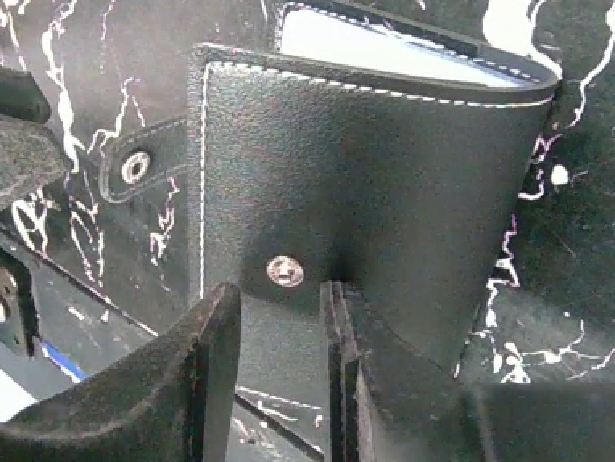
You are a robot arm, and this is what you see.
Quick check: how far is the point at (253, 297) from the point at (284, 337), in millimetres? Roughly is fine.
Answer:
14
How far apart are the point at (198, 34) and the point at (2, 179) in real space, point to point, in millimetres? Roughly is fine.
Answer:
79
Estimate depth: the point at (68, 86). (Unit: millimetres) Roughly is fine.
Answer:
244
